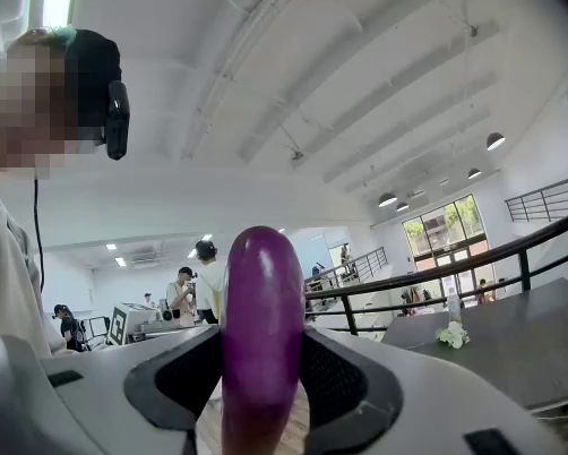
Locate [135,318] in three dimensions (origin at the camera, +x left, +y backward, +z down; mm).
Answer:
(209, -168, 126)

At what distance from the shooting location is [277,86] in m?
2.186

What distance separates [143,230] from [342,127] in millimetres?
4139

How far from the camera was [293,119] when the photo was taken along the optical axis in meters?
2.959

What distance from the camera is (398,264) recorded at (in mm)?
7231

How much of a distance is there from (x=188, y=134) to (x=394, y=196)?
4593mm

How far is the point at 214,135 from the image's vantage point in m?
2.544

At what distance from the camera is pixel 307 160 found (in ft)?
13.544

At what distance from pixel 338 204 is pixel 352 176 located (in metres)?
1.037

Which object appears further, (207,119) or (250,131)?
(250,131)

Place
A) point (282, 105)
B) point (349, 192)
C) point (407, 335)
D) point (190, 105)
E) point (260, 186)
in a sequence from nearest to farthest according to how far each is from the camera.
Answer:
point (407, 335)
point (190, 105)
point (282, 105)
point (260, 186)
point (349, 192)

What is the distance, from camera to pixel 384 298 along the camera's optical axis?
22.615 ft

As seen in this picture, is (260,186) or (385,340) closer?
(385,340)

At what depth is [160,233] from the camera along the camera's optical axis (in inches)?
79.50

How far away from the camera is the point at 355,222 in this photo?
6543 mm

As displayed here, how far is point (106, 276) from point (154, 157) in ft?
18.235

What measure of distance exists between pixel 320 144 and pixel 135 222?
3.929m

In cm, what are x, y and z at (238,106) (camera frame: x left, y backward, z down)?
(63.9, -228.3, -184.0)

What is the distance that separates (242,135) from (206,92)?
1168 millimetres

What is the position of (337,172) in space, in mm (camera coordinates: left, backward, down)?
(-1648, -5145, -1680)

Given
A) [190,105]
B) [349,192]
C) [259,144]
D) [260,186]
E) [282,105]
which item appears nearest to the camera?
[190,105]

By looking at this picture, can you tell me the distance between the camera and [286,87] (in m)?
2.247

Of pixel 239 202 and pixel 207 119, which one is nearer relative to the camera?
pixel 207 119
